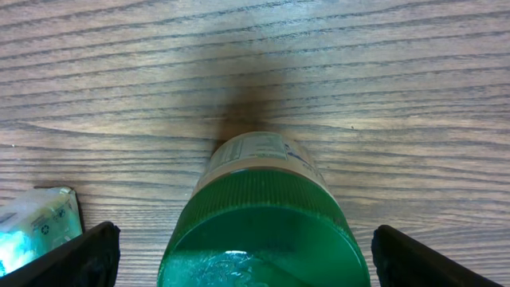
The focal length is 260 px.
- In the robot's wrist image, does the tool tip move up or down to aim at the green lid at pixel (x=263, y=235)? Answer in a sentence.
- To point right at the green lid at pixel (x=263, y=235), the image-frame shift for the gripper is up.
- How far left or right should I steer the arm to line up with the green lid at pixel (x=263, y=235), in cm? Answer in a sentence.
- Laterally, the green lid at pixel (x=263, y=235) lies away from the gripper tips by 0.3 cm right.
